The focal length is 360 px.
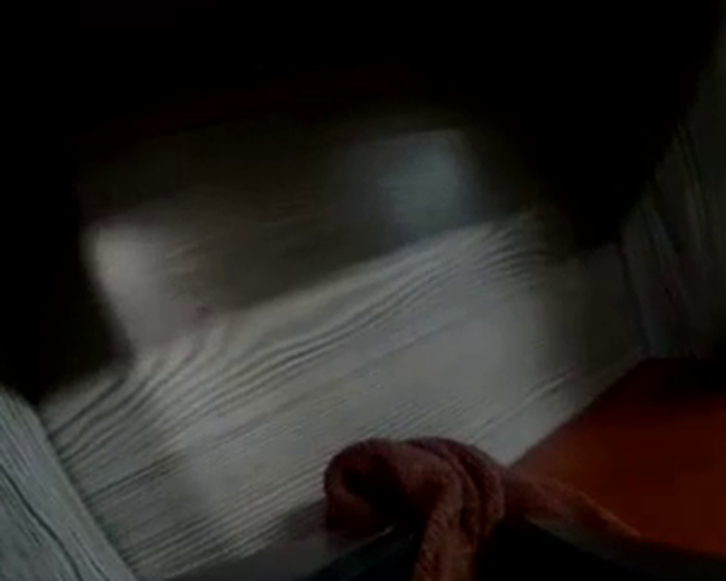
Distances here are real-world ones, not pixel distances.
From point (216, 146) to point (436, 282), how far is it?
107 millimetres

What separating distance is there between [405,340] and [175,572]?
0.136 m

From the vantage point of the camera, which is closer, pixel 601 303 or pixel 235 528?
pixel 235 528

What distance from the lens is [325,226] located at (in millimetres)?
151

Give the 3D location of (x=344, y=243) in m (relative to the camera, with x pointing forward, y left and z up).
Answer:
(0.152, 0.008, 0.019)

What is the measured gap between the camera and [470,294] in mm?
165

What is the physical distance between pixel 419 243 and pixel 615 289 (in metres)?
0.136

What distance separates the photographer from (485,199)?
0.565 feet

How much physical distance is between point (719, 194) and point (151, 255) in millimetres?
254

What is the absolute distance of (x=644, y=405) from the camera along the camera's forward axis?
0.485 ft

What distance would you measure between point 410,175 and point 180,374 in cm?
12.4

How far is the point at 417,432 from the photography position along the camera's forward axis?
151 millimetres

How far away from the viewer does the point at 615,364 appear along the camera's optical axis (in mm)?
186

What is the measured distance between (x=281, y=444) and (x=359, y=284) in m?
0.071

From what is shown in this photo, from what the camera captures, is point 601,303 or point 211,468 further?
point 601,303

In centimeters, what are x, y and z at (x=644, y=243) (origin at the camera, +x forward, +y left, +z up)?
(17.8, -16.6, 3.3)

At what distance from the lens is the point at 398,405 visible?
5.91 inches

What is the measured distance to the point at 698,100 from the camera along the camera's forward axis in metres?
0.123

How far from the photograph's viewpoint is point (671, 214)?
6.16 inches

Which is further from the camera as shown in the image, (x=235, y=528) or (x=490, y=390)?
(x=490, y=390)

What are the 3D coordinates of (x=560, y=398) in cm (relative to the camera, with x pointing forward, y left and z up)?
(17.3, -10.6, -5.8)
